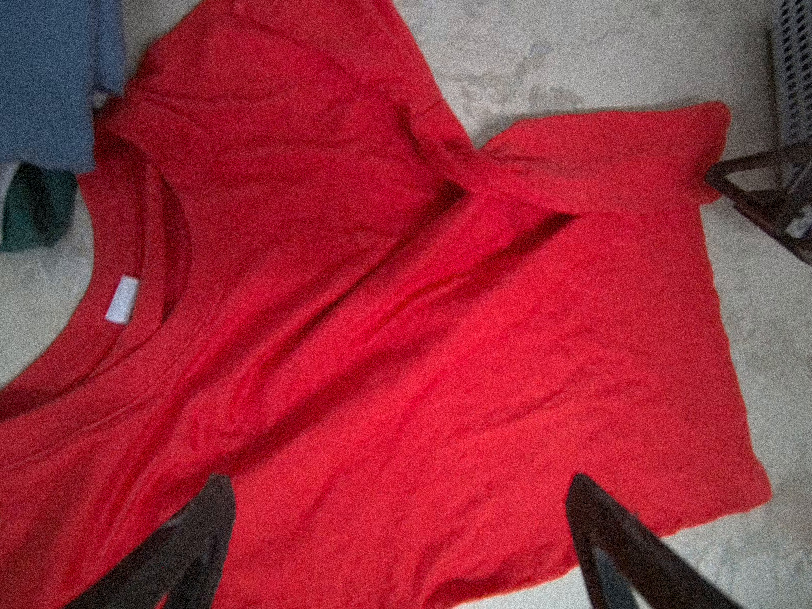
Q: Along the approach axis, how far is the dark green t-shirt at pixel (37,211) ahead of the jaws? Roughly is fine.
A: Approx. 13 centimeters
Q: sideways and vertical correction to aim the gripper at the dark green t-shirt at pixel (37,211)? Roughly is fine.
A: 20 centimeters left / 4 centimeters up
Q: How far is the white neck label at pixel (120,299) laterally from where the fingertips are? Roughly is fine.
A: 17 centimeters left
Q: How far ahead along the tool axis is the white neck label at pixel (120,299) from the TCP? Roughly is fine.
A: Approx. 12 centimeters
